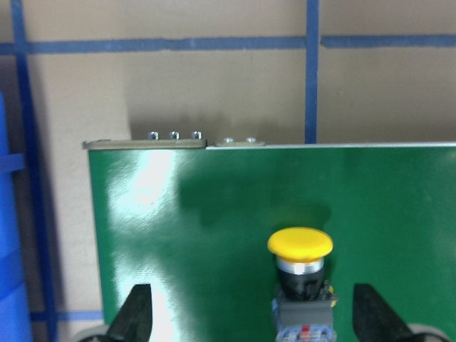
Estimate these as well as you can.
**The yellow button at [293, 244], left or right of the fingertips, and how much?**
3.0 cm right

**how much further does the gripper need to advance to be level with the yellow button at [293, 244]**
6.0 cm

